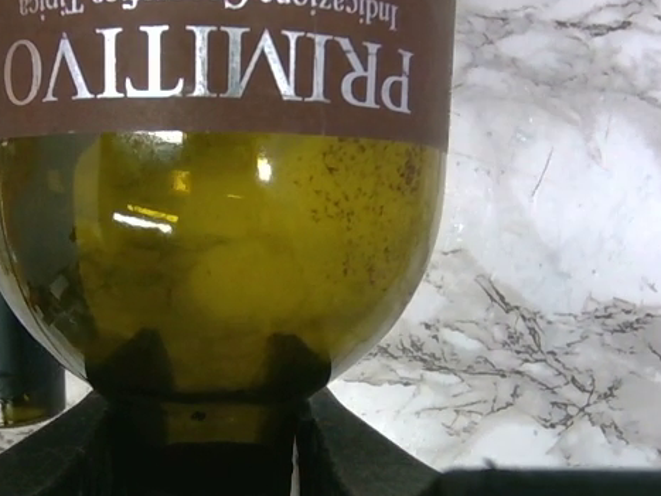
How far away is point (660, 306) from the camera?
0.28 metres

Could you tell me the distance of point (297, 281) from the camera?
8.0cm

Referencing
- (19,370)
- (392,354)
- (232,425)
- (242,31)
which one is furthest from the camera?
(392,354)

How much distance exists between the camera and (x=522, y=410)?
0.28 m

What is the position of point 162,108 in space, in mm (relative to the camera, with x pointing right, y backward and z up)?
(-19, -67, 15)

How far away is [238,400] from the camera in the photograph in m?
0.09

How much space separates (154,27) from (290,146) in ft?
0.06

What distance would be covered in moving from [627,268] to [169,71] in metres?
0.26

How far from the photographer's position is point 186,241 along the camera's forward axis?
0.07m

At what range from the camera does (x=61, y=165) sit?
74mm

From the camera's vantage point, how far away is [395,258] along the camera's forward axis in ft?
0.28

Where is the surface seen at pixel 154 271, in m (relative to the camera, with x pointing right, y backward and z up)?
(-0.023, -0.077, -0.003)

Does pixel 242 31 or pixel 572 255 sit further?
pixel 572 255

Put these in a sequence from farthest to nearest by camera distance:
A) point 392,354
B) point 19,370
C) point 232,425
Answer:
point 392,354, point 19,370, point 232,425

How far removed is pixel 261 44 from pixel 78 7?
0.070ft

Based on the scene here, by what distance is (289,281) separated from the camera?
0.260ft

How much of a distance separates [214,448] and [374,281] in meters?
0.04

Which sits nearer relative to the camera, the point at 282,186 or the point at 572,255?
the point at 282,186

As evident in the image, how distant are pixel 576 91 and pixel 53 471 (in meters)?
0.26

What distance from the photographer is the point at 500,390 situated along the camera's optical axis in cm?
27.3

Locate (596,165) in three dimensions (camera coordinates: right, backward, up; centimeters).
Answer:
(10.9, -27.4, 3.4)

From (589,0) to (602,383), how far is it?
0.521ft
